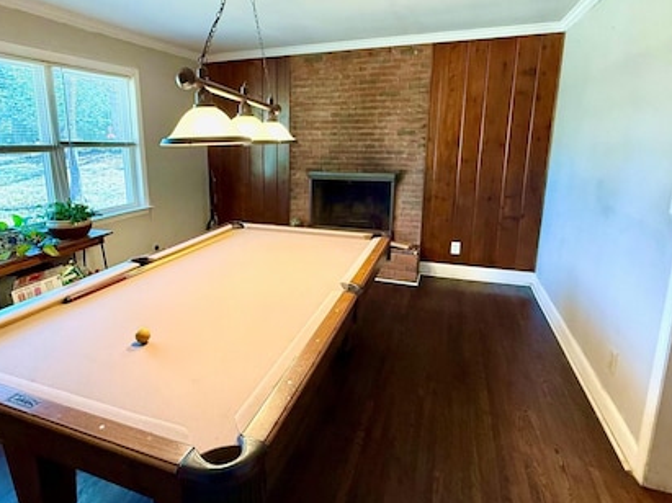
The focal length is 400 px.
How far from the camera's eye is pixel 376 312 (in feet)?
11.6

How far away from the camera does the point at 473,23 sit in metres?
3.58

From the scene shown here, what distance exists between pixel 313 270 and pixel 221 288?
530 millimetres

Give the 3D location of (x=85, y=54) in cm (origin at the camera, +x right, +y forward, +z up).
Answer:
(-213, 297, 167)

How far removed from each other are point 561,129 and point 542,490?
2882 mm

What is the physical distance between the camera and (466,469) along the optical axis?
77.5 inches

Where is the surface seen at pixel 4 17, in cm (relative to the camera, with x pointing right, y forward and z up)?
(-229, 231, 161)

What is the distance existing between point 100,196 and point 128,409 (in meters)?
3.08

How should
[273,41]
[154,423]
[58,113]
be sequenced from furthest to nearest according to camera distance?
[273,41]
[58,113]
[154,423]

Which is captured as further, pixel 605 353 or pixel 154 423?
pixel 605 353

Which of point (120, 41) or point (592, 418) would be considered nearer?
point (592, 418)

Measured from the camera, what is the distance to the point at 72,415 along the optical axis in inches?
37.7

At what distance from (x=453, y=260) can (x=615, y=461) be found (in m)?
2.49

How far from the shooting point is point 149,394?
3.70ft

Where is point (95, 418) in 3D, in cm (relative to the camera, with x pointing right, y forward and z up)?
(-61, 96, -42)

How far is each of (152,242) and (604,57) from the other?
409 centimetres

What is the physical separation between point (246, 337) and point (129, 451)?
24.8 inches

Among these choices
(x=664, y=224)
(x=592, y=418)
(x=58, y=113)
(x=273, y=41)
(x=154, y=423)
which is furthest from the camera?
(x=273, y=41)

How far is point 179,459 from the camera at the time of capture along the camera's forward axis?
0.86m

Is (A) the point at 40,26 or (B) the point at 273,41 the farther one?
(B) the point at 273,41

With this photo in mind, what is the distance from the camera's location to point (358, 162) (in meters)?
4.36

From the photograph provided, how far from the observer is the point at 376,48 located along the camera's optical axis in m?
4.05

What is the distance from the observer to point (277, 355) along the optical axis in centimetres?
137
